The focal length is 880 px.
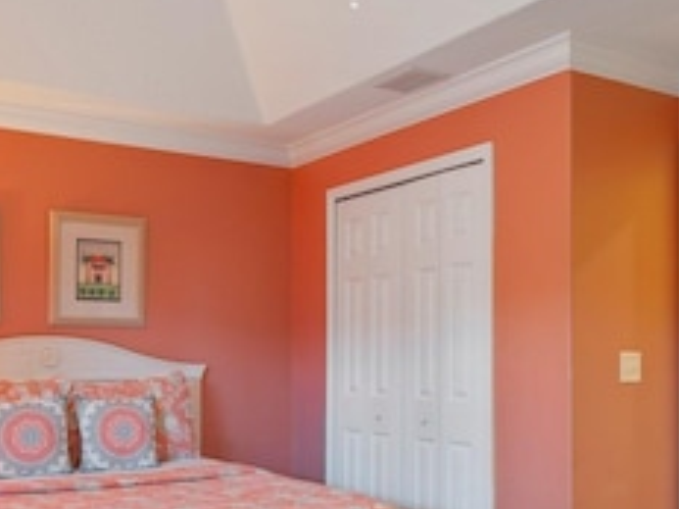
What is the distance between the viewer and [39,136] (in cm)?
458

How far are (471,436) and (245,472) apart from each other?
40.6 inches

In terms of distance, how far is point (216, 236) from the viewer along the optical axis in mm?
5031

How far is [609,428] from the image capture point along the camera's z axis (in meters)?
3.45

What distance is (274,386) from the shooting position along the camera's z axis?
5.09 m

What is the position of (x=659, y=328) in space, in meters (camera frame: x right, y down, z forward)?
(1.34, 0.32, 3.66)

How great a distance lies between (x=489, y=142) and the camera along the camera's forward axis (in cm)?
385

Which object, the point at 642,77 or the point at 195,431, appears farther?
the point at 195,431

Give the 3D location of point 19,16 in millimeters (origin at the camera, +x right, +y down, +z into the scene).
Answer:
(-1366, -989, 3948)

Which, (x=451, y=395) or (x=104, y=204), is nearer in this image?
(x=451, y=395)

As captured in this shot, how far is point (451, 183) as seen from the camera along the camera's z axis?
13.3 feet

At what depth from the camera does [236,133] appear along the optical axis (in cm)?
501

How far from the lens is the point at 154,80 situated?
440 cm

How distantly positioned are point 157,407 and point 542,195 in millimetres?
2060

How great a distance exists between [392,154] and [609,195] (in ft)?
4.06

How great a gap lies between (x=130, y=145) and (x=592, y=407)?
2.79 meters

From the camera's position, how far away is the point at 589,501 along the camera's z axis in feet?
11.0

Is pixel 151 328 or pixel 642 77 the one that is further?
pixel 151 328

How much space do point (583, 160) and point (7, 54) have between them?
2530 millimetres

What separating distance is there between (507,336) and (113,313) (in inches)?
84.0

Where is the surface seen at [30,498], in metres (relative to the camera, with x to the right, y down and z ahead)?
(-1.17, 0.93, 3.25)
